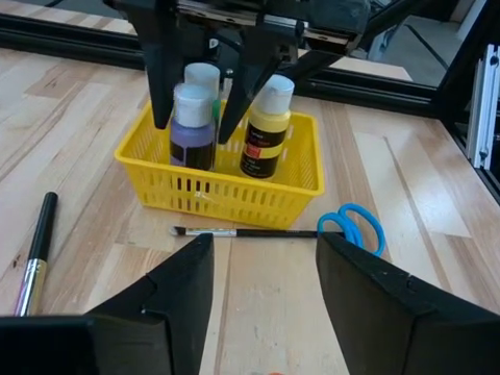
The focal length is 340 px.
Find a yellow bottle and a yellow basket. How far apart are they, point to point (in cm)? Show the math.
Yellow bottle: at (271, 114), depth ≈ 26.5 cm
Yellow basket: at (218, 194), depth ≈ 25.5 cm
Gap in the image plane ≈ 7.5 cm
Depth gap = 26.5 − 25.5 = 1.0 cm
Straight-line distance = √(gap in the image plane² + depth gap²) = √(7.5² + 1.0²) = 7.6 cm
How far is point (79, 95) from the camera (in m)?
0.405
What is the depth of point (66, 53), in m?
0.468
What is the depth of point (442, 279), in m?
0.270
